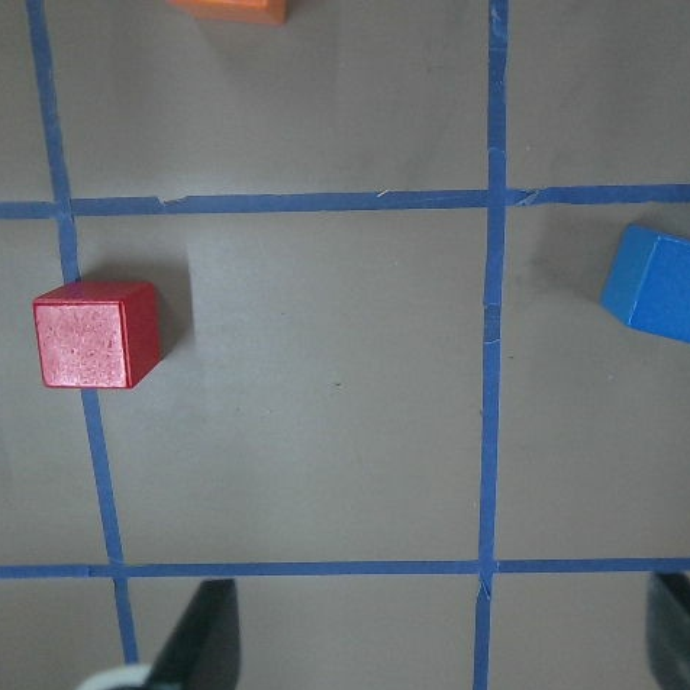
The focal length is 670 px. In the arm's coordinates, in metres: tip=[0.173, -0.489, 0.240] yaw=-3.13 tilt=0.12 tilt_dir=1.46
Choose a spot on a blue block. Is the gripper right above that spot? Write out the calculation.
Blue block: at (673, 286)
Where the gripper would land: (414, 350)
Error right in the image ≈ 0.130 m
Error up in the image ≈ 0.045 m
Image right, in the arm's axes = (cos(yaw), sin(yaw)) = (cos(-3.13), sin(-3.13)) = (-1.000, -0.012)
Image up, in the arm's axes = (-sin(yaw), cos(yaw)) = (0.012, -1.000)
Move = error right × image right + error up × image up = 0.130 × (-1.000, -0.012) + 0.045 × (0.012, -1.000) = (-0.129, -0.047) m
Goal = tip + move = (0.173, -0.489) + (-0.129, -0.047) = (0.044, -0.536) m
Distance to move = √((-0.129)² + (-0.047)²) = 0.137 m
Lined up (within 0.02 m)? 0.137 ≥ 0.02, so no
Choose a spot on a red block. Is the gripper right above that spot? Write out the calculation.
Red block: at (97, 326)
Where the gripper would land: (414, 350)
Error right in the image ≈ -0.166 m
Error up in the image ≈ 0.028 m
Image right, in the arm's axes = (cos(yaw), sin(yaw)) = (cos(-3.13), sin(-3.13)) = (-1.000, -0.012)
Image up, in the arm's axes = (-sin(yaw), cos(yaw)) = (0.012, -1.000)
Move = error right × image right + error up × image up = -0.166 × (-1.000, -0.012) + 0.028 × (0.012, -1.000) = (0.166, -0.026) m
Goal = tip + move = (0.173, -0.489) + (0.166, -0.026) = (0.339, -0.515) m
Distance to move = √(0.166² + (-0.026)²) = 0.168 m
Lined up (within 0.02 m)? 0.168 ≥ 0.02, so no
